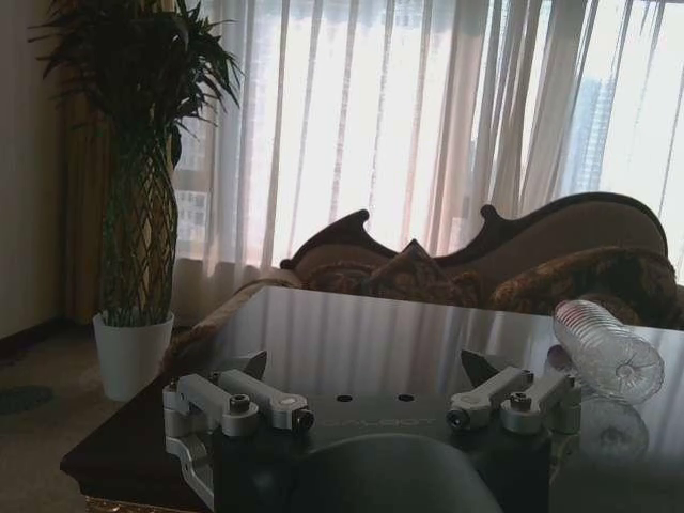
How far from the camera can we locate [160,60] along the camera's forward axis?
1.621 metres

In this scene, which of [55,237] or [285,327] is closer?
[285,327]

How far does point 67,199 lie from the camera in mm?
2443

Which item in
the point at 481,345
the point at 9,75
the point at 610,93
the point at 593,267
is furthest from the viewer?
the point at 610,93

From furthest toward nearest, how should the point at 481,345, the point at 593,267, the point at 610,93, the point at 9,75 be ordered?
the point at 610,93 > the point at 9,75 > the point at 593,267 > the point at 481,345

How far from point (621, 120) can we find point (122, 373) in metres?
2.922

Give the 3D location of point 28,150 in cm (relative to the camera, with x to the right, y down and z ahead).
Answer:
(-166.5, -58.9, 219.2)

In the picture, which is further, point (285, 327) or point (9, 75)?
point (9, 75)

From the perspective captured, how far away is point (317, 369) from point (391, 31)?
242.9cm

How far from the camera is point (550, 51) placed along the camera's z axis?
2370mm

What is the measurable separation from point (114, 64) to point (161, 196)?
1.774ft

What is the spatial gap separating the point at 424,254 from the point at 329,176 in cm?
104.8

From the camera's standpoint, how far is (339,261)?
1.761 metres

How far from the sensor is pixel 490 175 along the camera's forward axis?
2.475m

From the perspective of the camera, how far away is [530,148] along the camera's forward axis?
2438 mm

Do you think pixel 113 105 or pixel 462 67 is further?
pixel 462 67

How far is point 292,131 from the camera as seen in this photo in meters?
2.457

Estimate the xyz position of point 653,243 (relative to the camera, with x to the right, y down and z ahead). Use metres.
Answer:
(1.343, -0.082, 1.821)

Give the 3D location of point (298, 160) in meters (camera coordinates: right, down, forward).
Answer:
(-0.272, -0.596, 2.482)

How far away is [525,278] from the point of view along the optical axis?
1693mm

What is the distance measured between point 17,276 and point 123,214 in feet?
3.063

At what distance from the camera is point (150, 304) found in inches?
75.59

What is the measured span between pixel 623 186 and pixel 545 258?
41.66 inches
